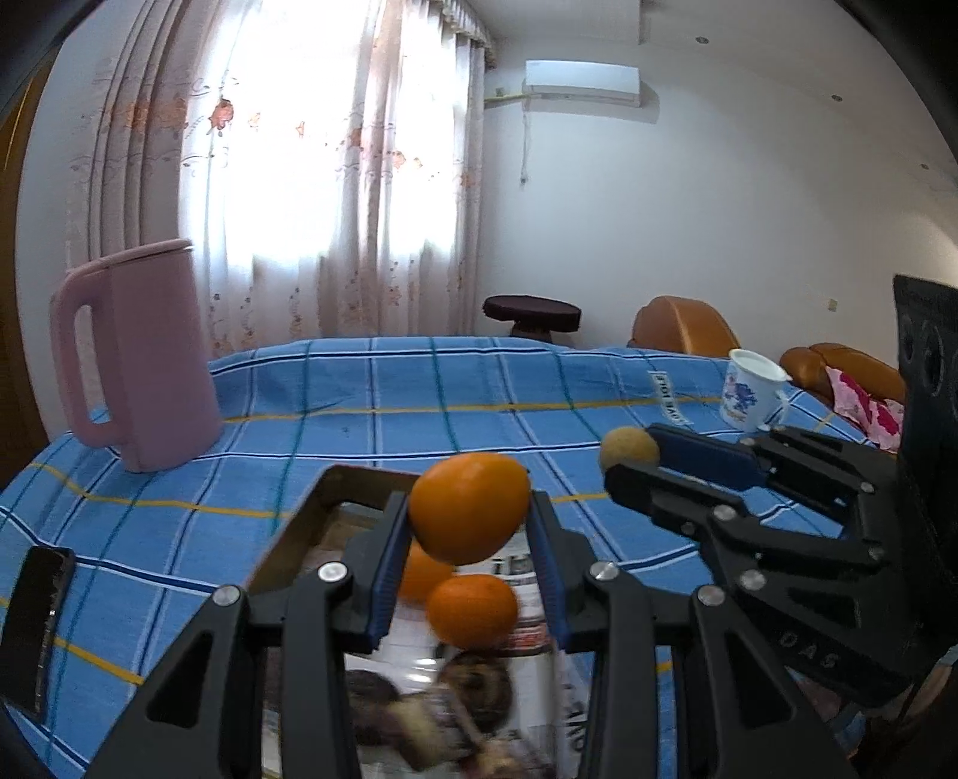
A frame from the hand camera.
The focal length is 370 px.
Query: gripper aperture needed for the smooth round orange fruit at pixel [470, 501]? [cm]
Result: 3.6 cm
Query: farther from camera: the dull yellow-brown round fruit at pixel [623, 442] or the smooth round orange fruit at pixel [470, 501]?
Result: The dull yellow-brown round fruit
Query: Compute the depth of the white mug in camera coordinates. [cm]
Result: 38.6 cm
